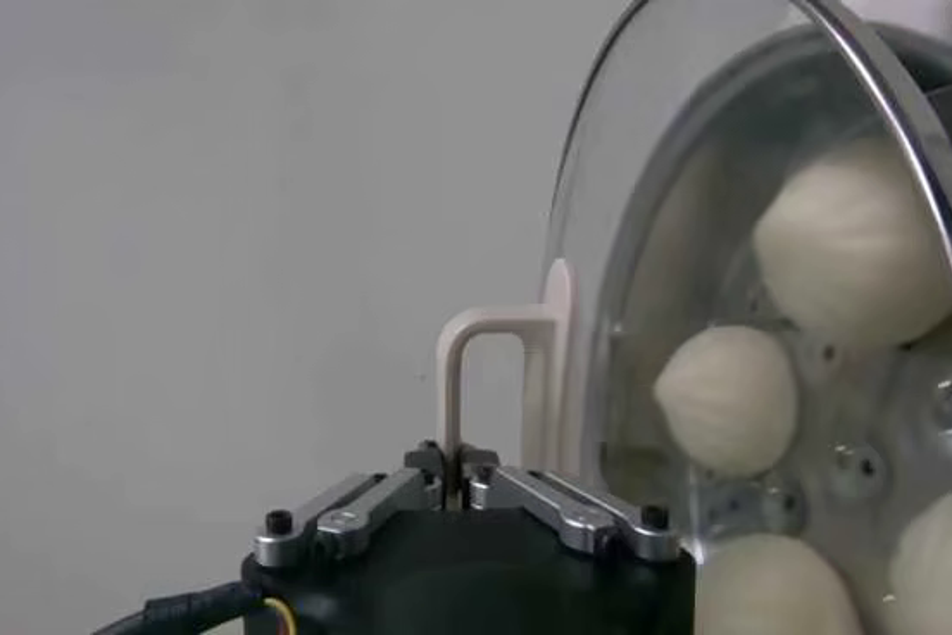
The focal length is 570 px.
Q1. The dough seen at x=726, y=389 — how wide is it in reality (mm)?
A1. 62 millimeters.

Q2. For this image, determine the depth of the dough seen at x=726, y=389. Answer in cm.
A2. 26.9 centimeters.

